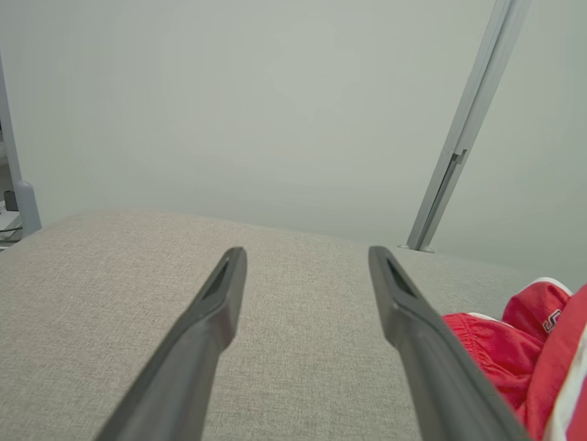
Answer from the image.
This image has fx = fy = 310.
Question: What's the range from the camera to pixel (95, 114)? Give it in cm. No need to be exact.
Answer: Somewhere near 70 cm.

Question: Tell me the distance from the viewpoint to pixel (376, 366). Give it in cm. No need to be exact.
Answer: That's 25 cm.

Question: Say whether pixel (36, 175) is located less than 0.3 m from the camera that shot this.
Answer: No.

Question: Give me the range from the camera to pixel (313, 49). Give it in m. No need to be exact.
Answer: 0.63 m, roughly.

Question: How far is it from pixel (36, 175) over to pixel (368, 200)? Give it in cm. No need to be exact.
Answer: I get 81 cm.

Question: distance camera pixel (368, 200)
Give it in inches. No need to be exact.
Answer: Its depth is about 29 in.

